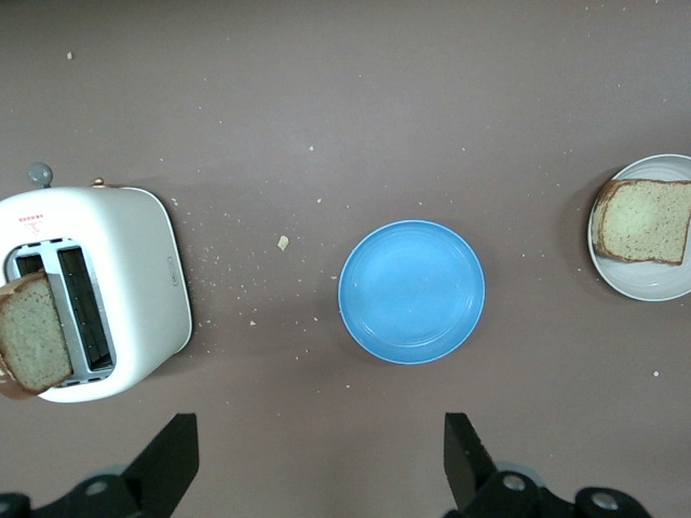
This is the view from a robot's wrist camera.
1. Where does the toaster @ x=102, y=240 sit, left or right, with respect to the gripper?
left
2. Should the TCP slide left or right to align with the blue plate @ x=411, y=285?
right
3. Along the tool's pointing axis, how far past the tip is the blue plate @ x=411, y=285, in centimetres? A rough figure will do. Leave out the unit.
42
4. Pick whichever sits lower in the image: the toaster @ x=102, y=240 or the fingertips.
the fingertips
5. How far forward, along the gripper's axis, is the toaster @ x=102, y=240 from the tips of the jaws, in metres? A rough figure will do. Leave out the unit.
0.25
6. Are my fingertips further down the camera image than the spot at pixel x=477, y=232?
yes
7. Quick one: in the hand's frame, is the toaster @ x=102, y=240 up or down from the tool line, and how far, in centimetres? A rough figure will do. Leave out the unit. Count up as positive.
6
